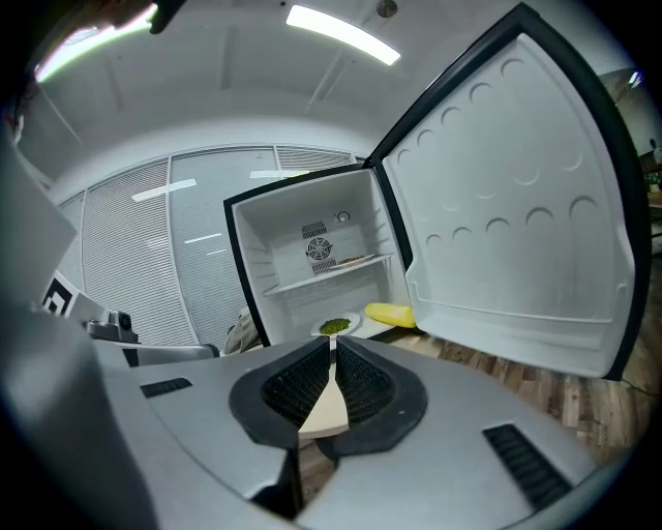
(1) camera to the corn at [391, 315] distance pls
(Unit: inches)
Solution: Roughly 14.2 in.
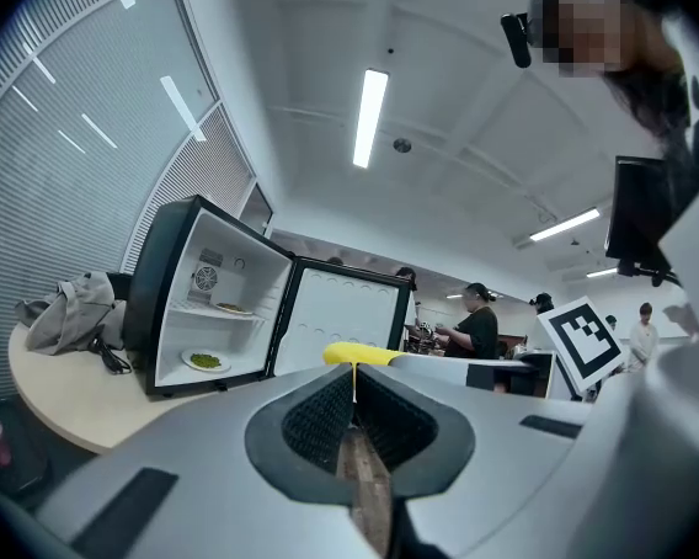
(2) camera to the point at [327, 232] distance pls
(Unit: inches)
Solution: Roughly 110.8 in.
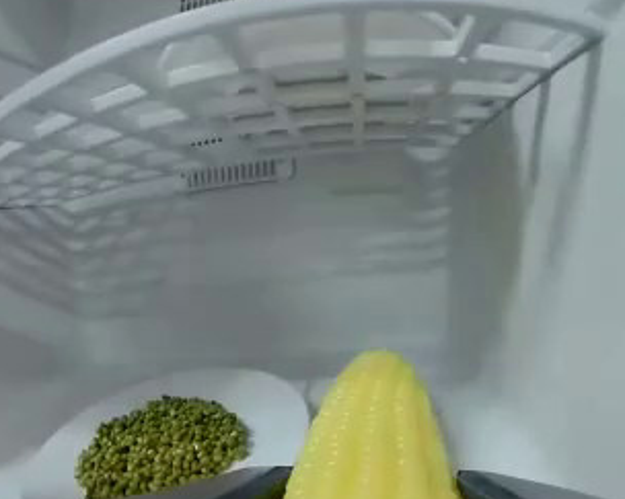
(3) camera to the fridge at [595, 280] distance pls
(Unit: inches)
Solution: Roughly 2.7 in.
